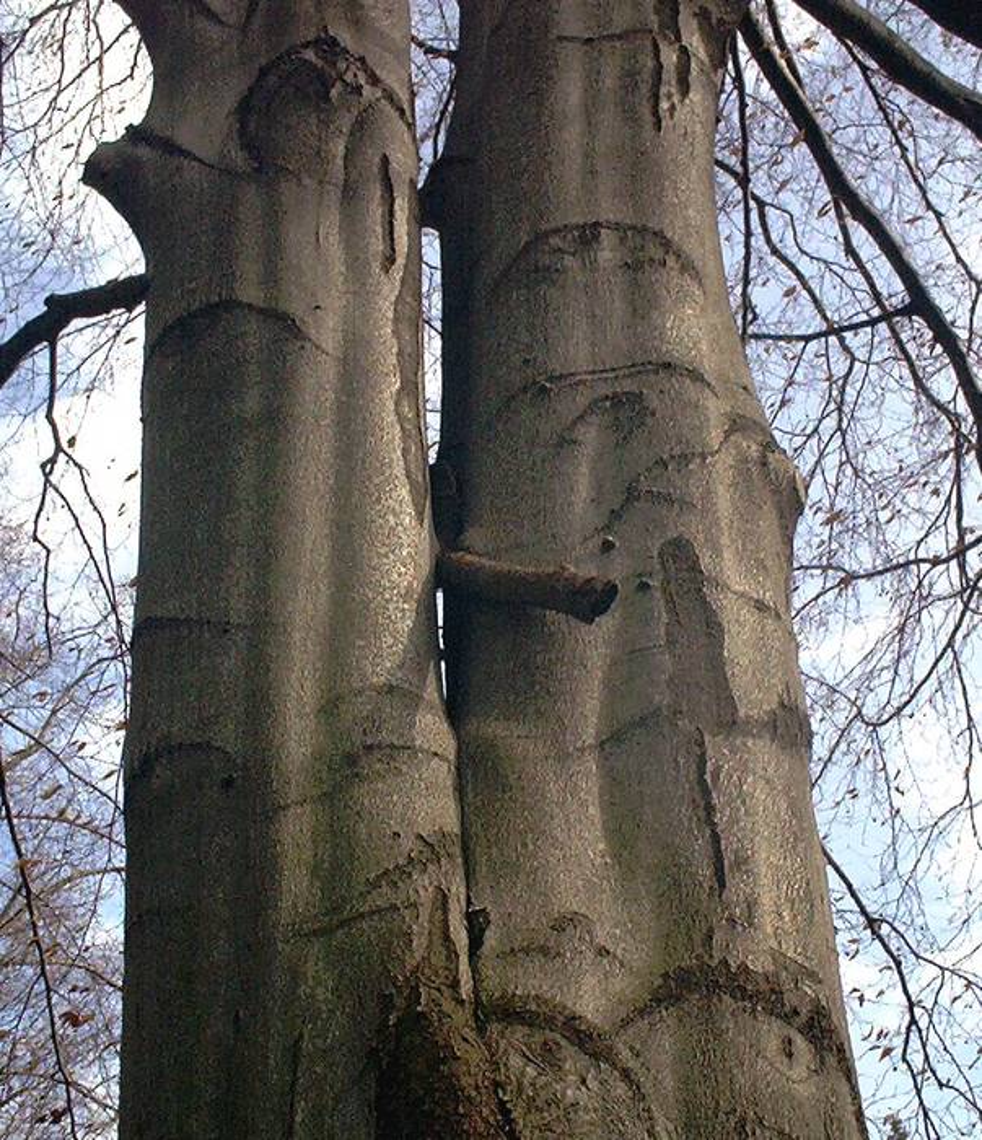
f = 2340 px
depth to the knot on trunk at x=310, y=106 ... 3.94 m
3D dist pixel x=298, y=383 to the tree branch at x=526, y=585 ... 0.48 m
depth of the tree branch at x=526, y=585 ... 3.57 m
